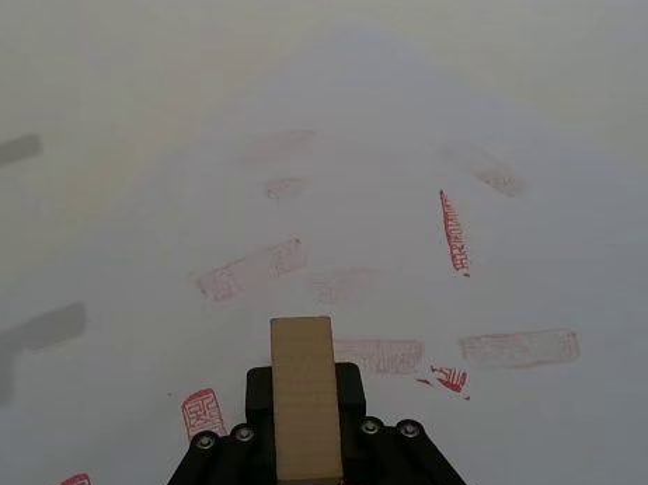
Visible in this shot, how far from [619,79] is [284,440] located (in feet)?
0.66

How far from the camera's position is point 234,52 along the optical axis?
23.8 centimetres

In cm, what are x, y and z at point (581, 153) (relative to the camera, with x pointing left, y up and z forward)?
(-10.0, 3.5, 22.1)

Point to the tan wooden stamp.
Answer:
(303, 353)

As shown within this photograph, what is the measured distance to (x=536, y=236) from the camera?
20.6 cm

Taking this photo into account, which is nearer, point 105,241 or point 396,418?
point 396,418

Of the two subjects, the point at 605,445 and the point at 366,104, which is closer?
the point at 605,445

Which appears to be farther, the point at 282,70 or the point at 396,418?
the point at 282,70

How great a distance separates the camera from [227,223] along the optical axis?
204 millimetres

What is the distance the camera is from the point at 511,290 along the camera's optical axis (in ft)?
0.65

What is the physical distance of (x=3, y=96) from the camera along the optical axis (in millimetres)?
225

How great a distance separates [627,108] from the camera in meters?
0.23

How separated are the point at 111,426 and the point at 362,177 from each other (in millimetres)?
125

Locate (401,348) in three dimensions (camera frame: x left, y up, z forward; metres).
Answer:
(-0.026, -0.035, 0.186)

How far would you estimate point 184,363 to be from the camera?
18.0 cm

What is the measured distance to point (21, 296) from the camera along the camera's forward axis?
0.19m

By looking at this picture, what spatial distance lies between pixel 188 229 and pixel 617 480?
16.2 centimetres

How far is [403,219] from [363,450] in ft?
0.29
